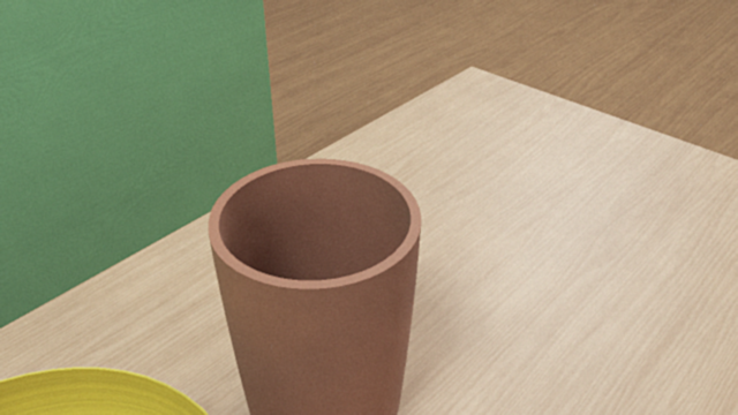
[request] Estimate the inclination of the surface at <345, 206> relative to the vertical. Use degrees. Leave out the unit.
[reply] 1
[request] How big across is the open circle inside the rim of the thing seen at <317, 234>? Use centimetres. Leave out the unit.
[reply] 9
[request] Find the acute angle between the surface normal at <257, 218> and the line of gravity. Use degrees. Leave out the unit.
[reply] 89
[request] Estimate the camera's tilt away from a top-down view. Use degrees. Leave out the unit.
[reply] 53
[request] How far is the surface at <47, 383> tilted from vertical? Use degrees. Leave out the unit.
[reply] 2
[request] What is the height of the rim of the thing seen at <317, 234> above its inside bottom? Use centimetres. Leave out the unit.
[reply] 12
